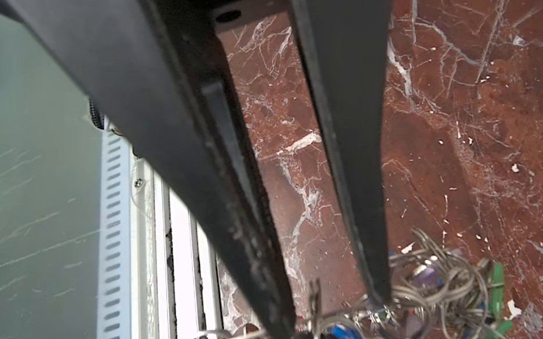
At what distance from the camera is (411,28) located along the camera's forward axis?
1.310 feet

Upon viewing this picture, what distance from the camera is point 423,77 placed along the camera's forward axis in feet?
1.239

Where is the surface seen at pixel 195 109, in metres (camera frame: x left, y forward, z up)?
(0.013, 0.067, 0.010)

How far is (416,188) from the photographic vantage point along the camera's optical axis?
1.146 feet

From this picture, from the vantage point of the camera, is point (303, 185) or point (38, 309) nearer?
point (303, 185)

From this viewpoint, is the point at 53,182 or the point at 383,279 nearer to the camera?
the point at 383,279

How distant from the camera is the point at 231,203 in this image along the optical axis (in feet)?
0.239

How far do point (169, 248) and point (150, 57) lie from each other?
0.390 metres

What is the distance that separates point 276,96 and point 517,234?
0.267 metres

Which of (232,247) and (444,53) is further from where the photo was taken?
(444,53)

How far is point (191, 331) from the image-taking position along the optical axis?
15.40 inches

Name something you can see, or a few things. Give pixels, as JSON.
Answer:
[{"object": "keyring", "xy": [448, 282]}]

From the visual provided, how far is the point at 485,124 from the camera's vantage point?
1.119 feet

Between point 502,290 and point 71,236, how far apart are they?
44.2 centimetres

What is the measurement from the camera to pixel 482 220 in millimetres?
320

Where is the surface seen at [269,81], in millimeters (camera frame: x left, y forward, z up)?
(1, 448, 96)

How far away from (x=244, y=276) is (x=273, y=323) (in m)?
0.011

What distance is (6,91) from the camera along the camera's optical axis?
2.010 ft
